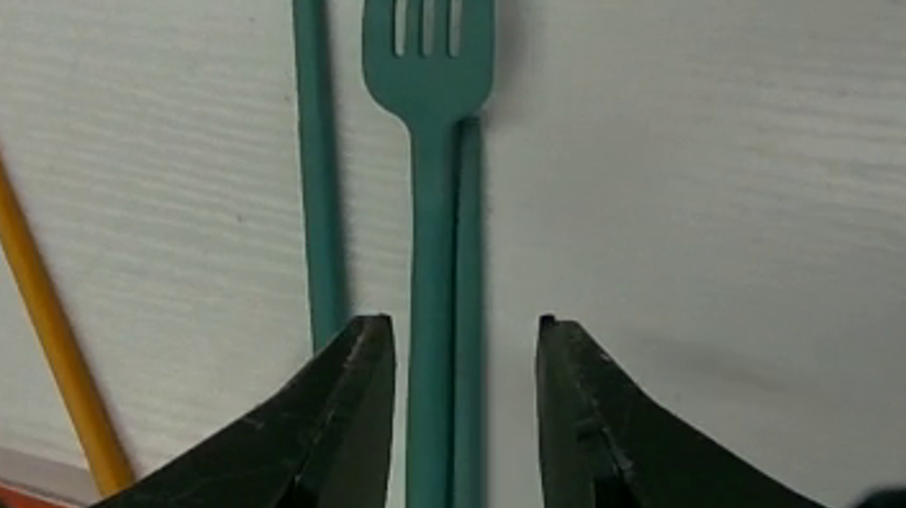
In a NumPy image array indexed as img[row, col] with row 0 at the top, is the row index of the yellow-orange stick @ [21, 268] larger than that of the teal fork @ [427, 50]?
Yes.

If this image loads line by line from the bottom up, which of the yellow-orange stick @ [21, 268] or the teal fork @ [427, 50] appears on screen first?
The yellow-orange stick.

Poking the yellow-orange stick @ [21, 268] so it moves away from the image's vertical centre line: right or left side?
Right.

